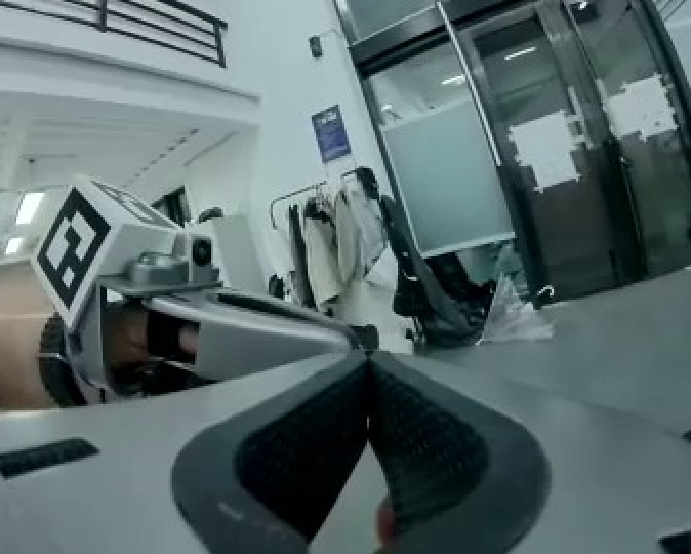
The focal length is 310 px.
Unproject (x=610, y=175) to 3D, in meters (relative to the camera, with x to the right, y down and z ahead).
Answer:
(2.011, -0.665, 1.791)

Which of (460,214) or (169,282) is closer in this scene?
(169,282)

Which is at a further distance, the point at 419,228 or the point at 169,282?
the point at 419,228

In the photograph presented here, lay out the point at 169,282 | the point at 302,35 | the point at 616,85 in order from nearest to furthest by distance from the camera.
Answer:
the point at 169,282
the point at 616,85
the point at 302,35

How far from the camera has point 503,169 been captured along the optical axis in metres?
2.144

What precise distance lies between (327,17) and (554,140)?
86.62 inches

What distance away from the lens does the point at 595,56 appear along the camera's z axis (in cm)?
154.7

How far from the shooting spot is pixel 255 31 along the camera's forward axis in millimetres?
2375

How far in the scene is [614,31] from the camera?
1.402 m

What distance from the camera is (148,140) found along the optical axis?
8.555 feet

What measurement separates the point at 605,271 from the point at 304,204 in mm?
2484

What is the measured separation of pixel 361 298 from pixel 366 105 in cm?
163.5

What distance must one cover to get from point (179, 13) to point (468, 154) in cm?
301.1

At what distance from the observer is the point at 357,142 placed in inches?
90.47

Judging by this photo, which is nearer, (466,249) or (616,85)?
(616,85)

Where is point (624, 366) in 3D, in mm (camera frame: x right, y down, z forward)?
(1450, 562, 1321)

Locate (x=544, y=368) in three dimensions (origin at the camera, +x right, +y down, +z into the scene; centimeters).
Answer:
(114.7, 58.8, 165.6)

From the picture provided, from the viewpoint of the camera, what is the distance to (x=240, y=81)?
251.4 centimetres

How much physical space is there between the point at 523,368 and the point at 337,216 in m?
1.552

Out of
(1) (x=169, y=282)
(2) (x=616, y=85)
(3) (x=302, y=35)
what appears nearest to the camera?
(1) (x=169, y=282)

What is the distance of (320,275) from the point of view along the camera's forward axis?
2.246 metres

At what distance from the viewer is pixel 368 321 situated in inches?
91.80

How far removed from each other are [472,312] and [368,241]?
112.1 centimetres
